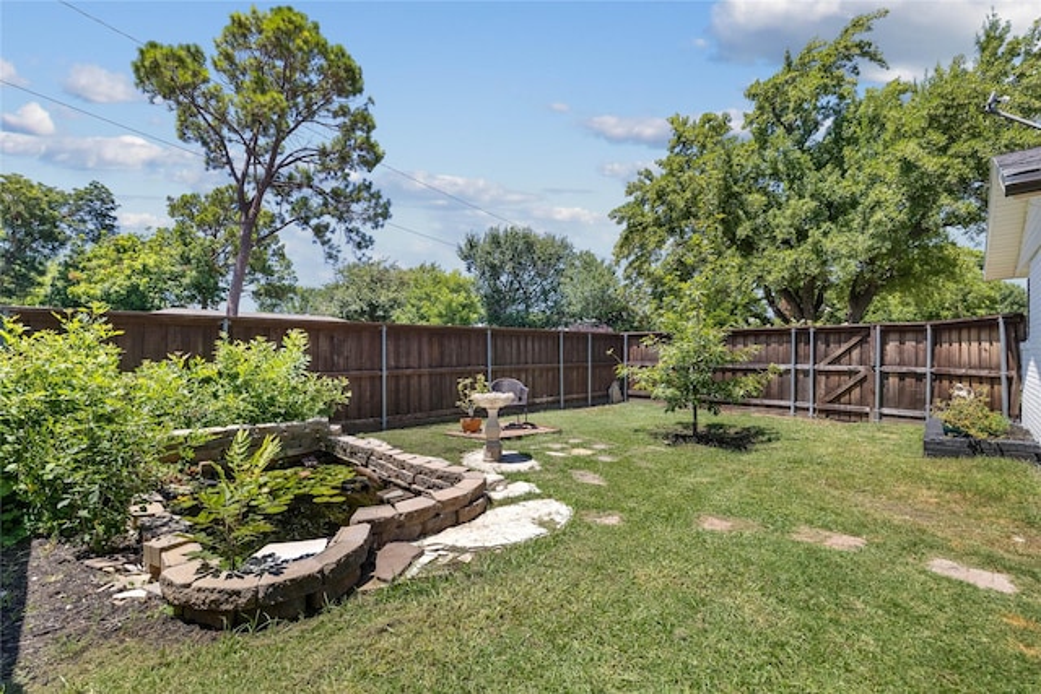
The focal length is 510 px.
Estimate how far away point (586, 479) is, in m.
4.88
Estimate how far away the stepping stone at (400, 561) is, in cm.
293.8
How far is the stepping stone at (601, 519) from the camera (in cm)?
370.0
